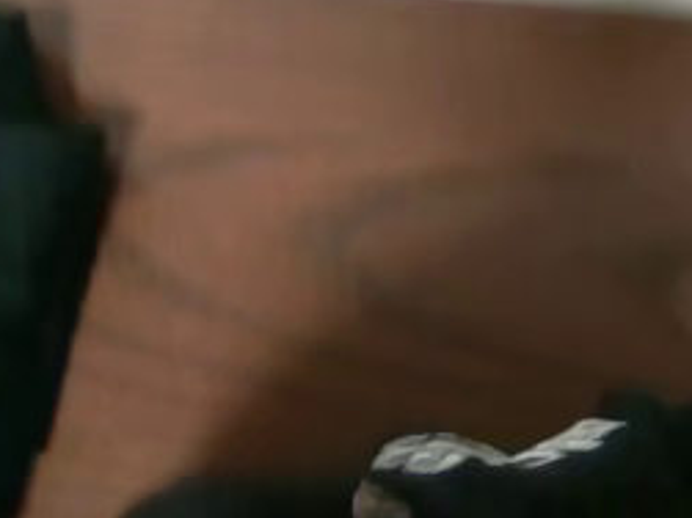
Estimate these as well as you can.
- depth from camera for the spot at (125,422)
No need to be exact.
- 0.30 m
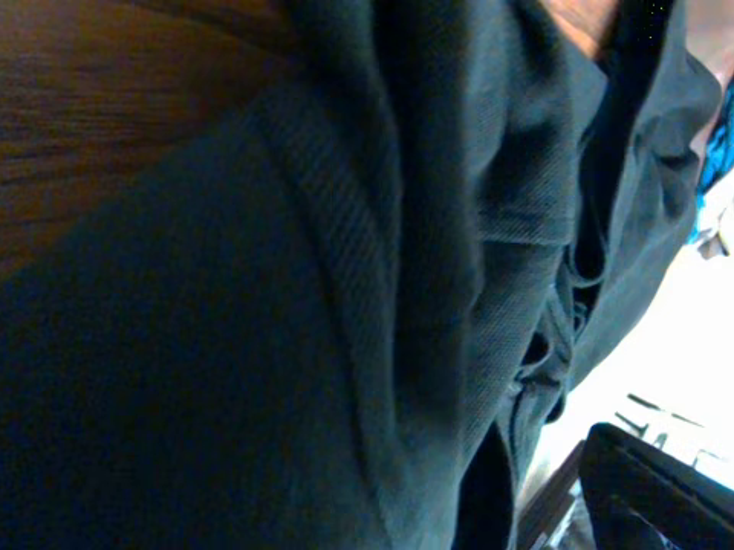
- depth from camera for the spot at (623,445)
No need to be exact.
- 0.09 m
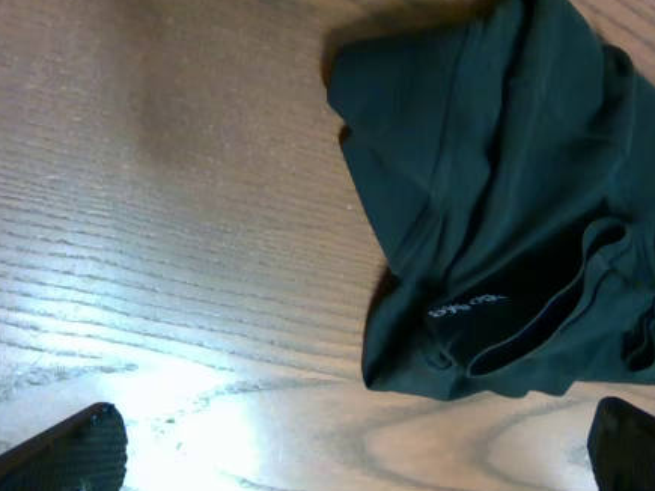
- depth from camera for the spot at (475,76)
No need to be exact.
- 0.25 m
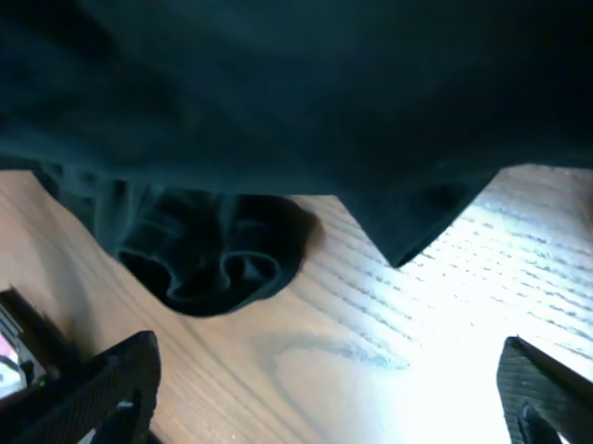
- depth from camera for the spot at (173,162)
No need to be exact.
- 0.16 m
